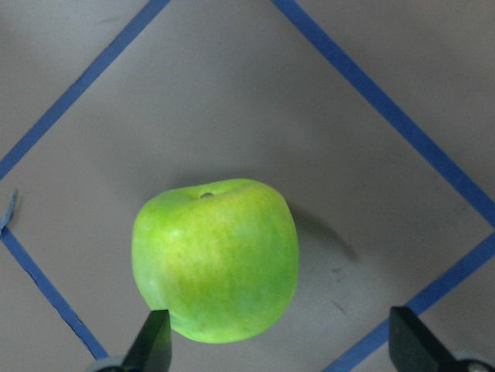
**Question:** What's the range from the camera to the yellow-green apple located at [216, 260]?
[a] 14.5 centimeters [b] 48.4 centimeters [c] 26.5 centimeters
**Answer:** a

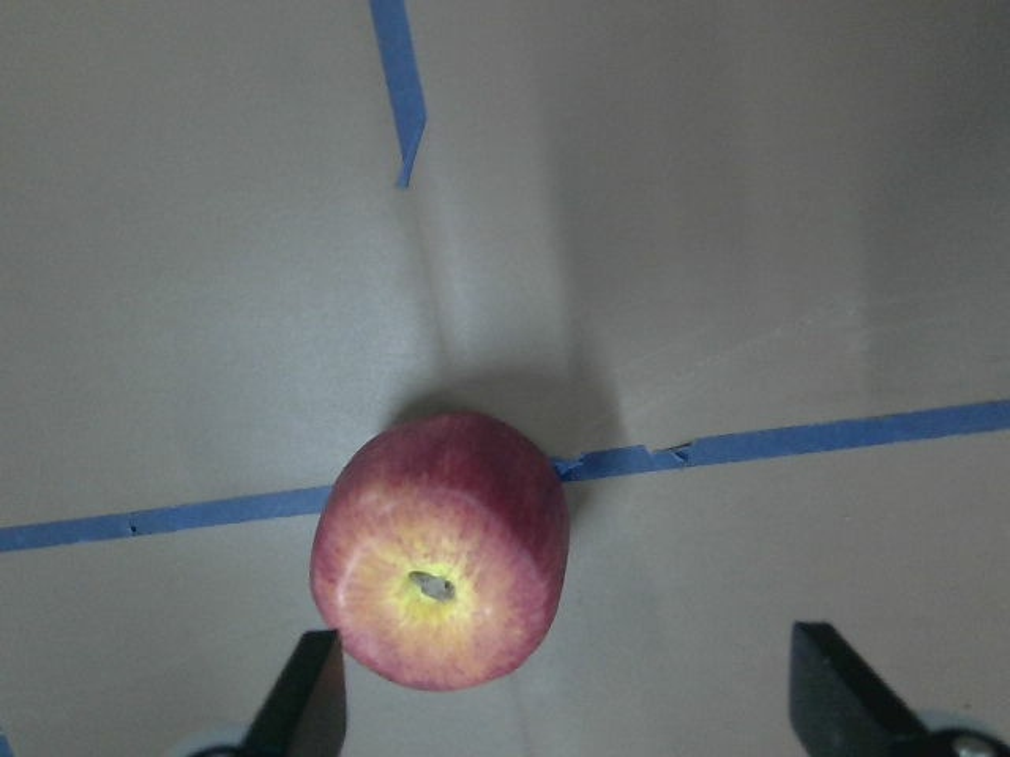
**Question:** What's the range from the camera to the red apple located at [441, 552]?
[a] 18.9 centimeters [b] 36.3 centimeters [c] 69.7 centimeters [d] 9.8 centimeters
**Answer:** a

